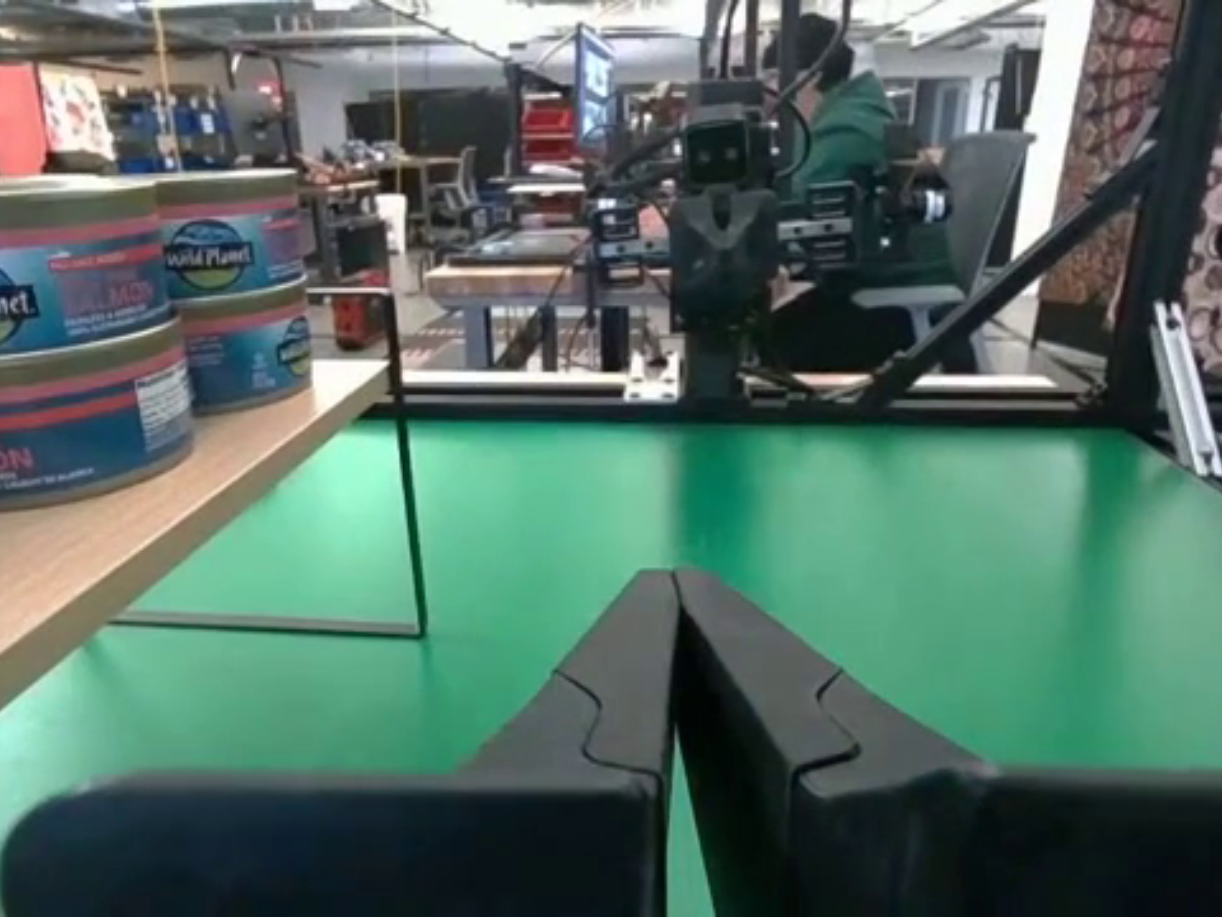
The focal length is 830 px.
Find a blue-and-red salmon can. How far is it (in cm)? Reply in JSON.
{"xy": [232, 243], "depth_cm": 29.6}
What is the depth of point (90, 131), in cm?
427.7
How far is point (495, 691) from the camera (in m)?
0.387
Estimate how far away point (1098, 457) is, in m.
0.650
